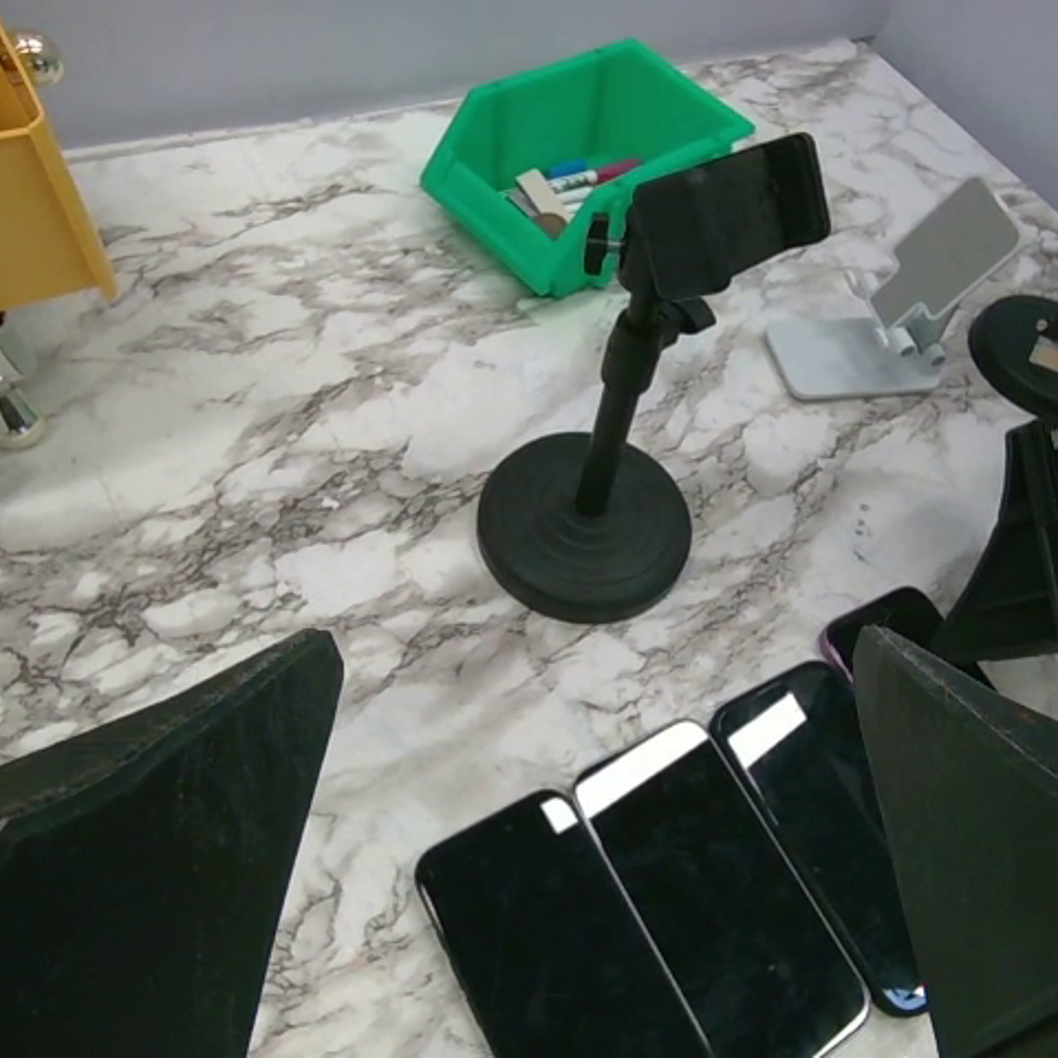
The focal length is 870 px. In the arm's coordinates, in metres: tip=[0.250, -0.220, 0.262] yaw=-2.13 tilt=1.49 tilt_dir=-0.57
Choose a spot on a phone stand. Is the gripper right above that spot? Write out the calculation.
Phone stand: at (580, 516)
Where the gripper would land: (498, 931)
Error right in the image ≈ 0.022 m
Error up in the image ≈ 0.194 m
Image right, in the arm's axes = (cos(yaw), sin(yaw)) = (cos(-2.13), sin(-2.13)) = (-0.531, -0.848)
Image up, in the arm's axes = (-sin(yaw), cos(yaw)) = (0.848, -0.531)
Move = error right × image right + error up × image up = 0.022 × (-0.531, -0.848) + 0.194 × (0.848, -0.531) = (0.153, -0.122) m
New position = tip + move = (0.250, -0.220) + (0.153, -0.122) = (0.403, -0.342) m
Length of the move = √(0.153² + (-0.122)²) = 0.196 m
Lined up (within 0.02 m)? 0.196 ≥ 0.02, so no
